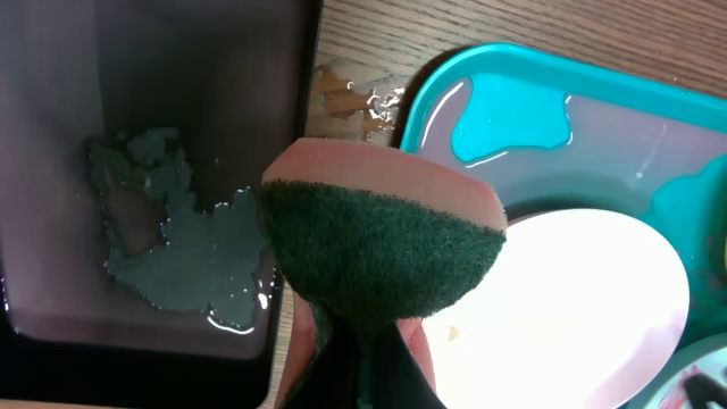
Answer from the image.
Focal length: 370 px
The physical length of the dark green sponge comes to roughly five centimetres.
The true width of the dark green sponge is three centimetres.
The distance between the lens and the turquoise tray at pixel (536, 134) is twenty-three centimetres.
